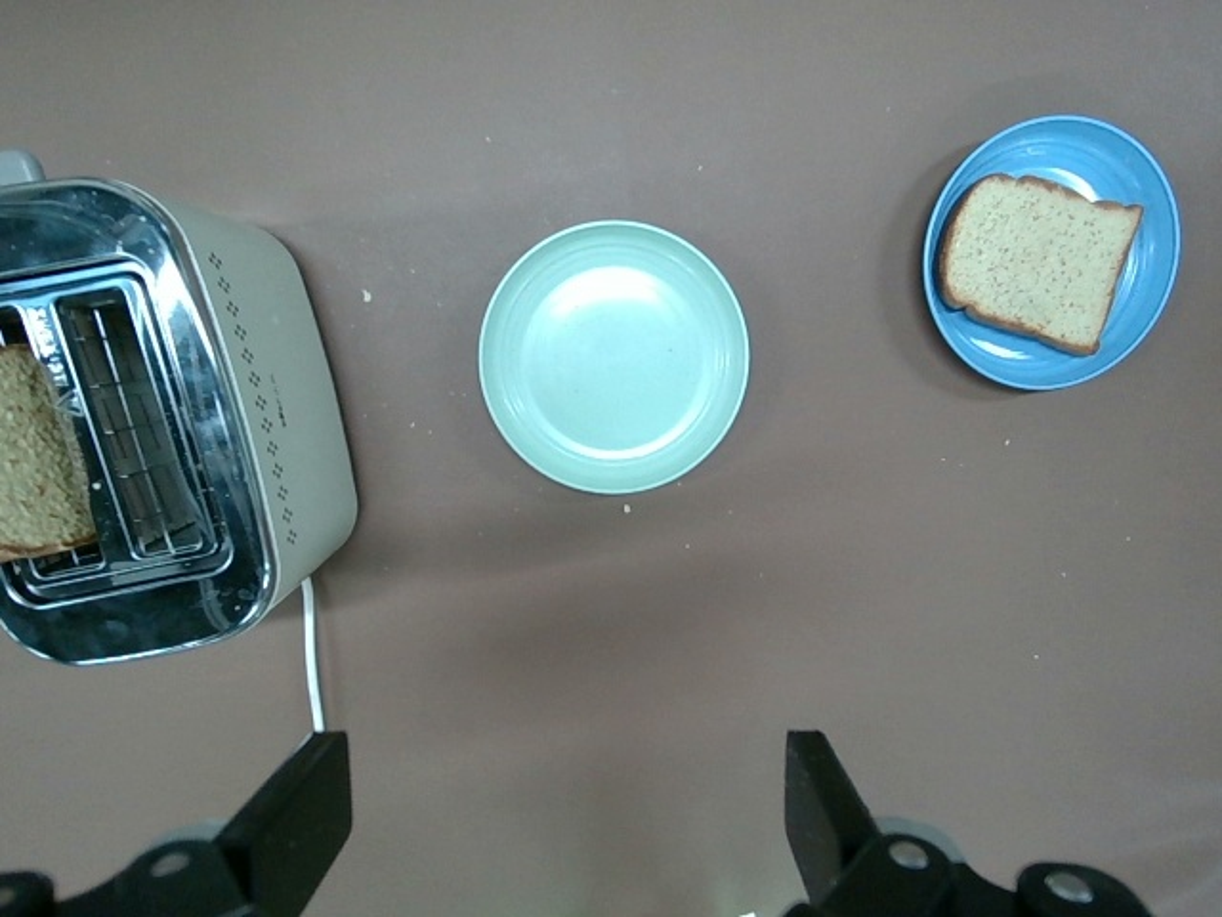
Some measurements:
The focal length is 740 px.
Query: What does the mint-green plate at (611, 356) measure across?
Result: 0.200 m
Query: Which is the more distant of the blue plate at (1144, 308) and the toaster at (277, 440)?
Result: The blue plate
Query: What is the true 3D distance from the blue plate at (1144, 308) to the mint-green plate at (611, 356)?
Result: 0.415 m
